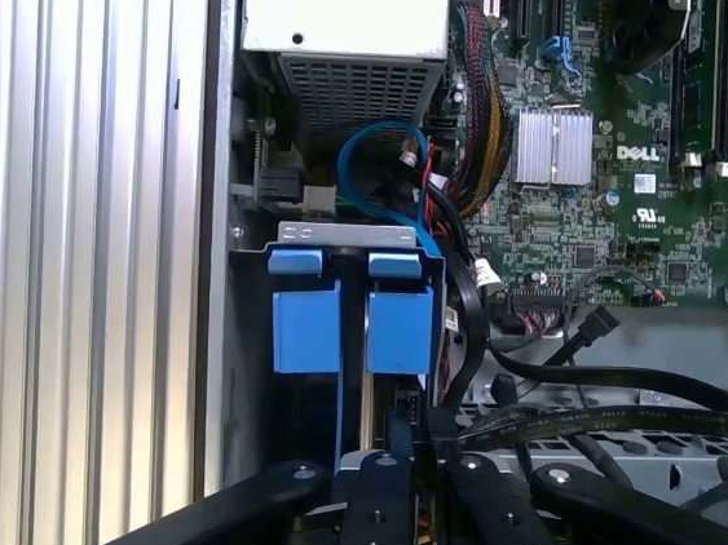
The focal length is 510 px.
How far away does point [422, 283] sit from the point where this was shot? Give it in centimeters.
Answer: 16.6cm.
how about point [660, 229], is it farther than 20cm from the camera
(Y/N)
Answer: Y.
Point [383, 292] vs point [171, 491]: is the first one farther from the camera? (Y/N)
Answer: N.
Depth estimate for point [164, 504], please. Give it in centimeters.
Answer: 31.9cm.
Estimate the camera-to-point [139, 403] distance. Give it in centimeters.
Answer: 31.8cm.
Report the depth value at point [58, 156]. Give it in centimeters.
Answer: 31.6cm.
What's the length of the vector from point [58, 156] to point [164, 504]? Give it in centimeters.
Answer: 22.5cm.
